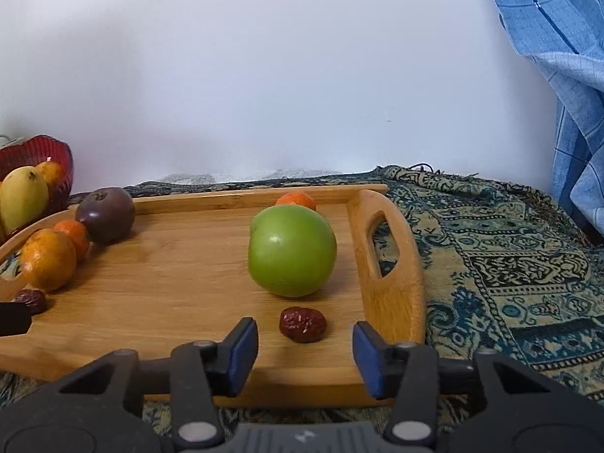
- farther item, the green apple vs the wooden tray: The wooden tray.
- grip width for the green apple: 6 centimeters.
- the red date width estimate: 3 centimeters.
